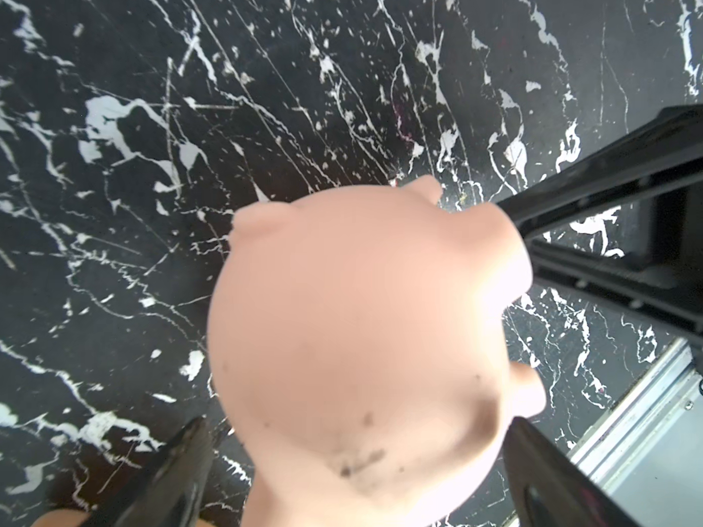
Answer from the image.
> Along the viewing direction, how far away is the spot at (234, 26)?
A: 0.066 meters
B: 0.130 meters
B
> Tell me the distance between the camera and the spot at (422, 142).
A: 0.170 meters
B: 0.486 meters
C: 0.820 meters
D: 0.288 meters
A
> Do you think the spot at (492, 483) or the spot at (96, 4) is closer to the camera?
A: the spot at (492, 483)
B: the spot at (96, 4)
B
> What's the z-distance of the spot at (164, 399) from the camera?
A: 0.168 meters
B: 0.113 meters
A
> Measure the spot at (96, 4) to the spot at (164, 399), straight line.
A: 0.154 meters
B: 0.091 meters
A
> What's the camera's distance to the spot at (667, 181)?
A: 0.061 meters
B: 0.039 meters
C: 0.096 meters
C
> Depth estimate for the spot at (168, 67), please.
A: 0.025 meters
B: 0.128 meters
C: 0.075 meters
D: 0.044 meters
B
